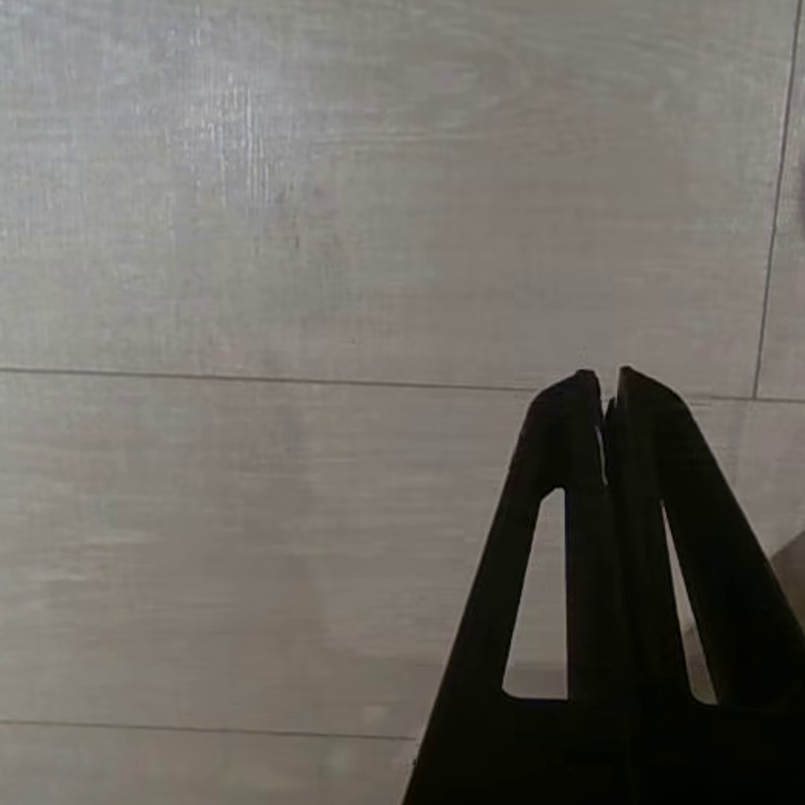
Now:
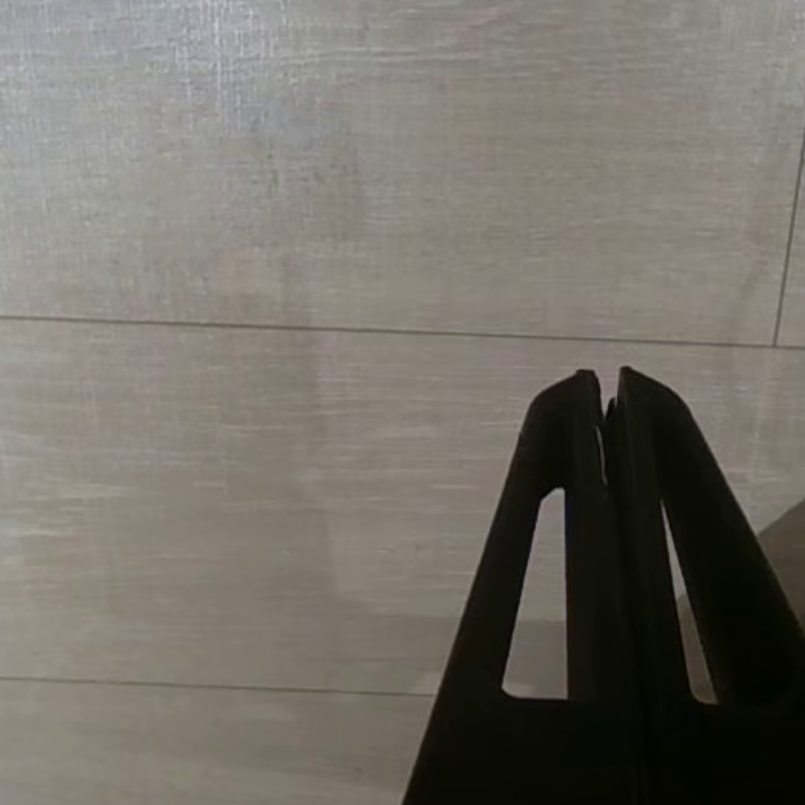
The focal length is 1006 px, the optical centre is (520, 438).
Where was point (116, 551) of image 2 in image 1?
[136, 595]
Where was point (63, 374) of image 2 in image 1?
[95, 424]
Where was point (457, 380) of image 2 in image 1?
[461, 430]
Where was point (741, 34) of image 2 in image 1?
[715, 117]
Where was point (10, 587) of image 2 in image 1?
[33, 630]
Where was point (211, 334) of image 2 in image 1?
[234, 387]
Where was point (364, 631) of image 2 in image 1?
[369, 674]
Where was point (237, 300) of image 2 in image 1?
[259, 355]
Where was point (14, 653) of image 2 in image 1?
[33, 696]
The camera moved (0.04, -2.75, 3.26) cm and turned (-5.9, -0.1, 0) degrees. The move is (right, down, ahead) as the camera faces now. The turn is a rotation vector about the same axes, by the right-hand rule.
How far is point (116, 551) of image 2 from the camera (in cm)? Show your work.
Match in image 1: (136, 595)
Lens distortion: small
With the camera's turn undone = (136, 595) rotated by (5.9, 0.1, 0) degrees = (142, 490)
Disparity in y = 490 - 551 = -61 px
Pixels from centre = 490 - 438 = 52 px
Depth = (focal length * move down - pixels from centre * move ahead) / disparity = (1006 * (-2.75) - 52 * 3.26) / (-61) = (-2766.5 - 169.52) / (-61) = -2936.02 / (-61) = 48.1 cm
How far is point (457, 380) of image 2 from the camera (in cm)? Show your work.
Match in image 1: (461, 430)
Lens distortion: small
With the camera's turn undone = (461, 430) rotated by (5.9, 0.1, 0) degrees = (462, 326)
Disparity in y = 326 - 380 = -54 px
Pixels from centre = 326 - 438 = -112 px
Depth = (focal length * move down - pixels from centre * move ahead) / disparity = (1006 * (-2.75) - (-112) * 3.26) / (-54) = (-2766.5 - (-365.12)) / (-54) = -2401.38 / (-54) = 44.5 cm
